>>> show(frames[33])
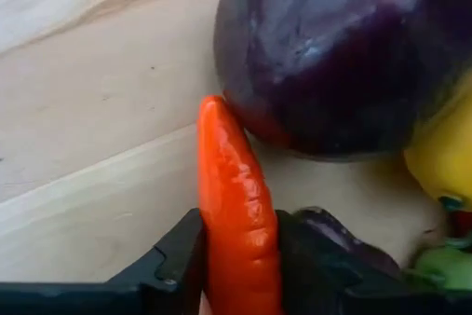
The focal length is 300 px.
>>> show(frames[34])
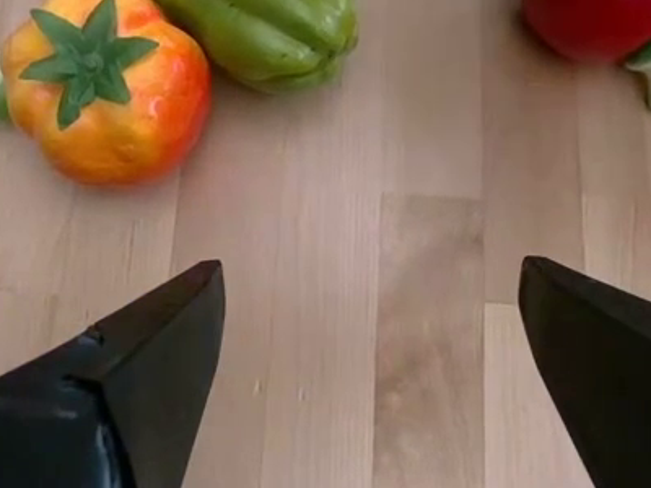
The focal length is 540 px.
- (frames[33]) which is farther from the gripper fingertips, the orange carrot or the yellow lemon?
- The yellow lemon.
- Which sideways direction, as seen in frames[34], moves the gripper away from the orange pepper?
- Right.
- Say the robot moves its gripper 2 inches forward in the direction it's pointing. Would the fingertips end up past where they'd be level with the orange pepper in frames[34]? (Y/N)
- N.
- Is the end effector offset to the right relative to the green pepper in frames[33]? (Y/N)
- N.
